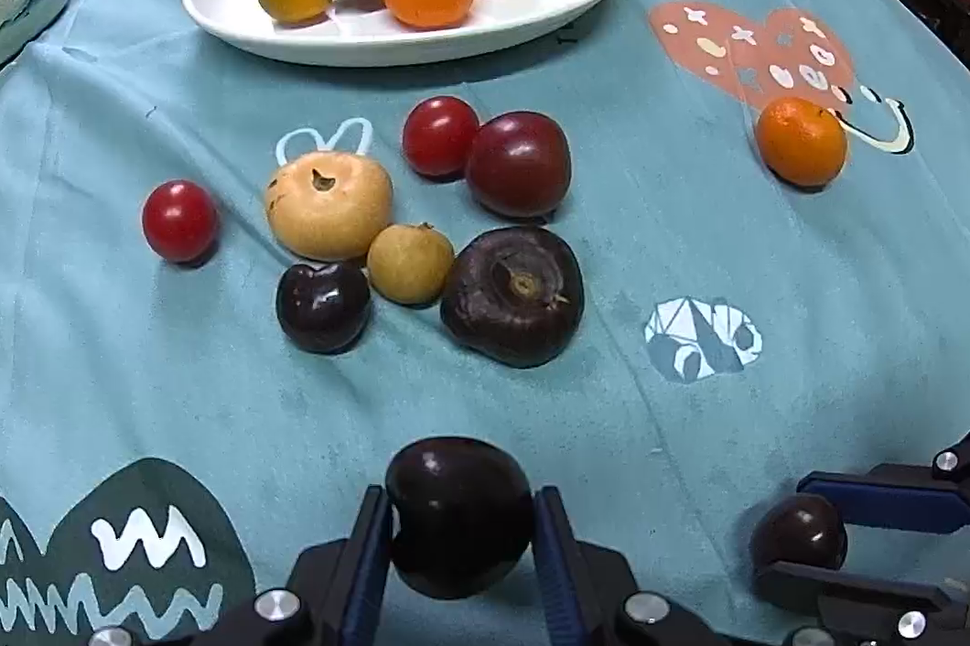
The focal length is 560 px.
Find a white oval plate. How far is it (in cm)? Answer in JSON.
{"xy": [551, 10], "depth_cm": 21.2}
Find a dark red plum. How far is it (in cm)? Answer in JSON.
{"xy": [518, 164], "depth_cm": 18.3}
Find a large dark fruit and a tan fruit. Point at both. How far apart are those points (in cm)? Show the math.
Large dark fruit: at (513, 296), depth ≈ 17.1 cm
Tan fruit: at (328, 204), depth ≈ 18.0 cm
Difference across the image ≈ 6.8 cm
Depth difference = 18.0 − 17.1 = 0.9 cm
Distance = √(difference across the image² + depth difference²) = √(6.8² + 0.9²) = 6.9 cm
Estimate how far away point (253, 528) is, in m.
0.158
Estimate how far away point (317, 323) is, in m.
0.172
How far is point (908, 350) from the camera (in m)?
0.184
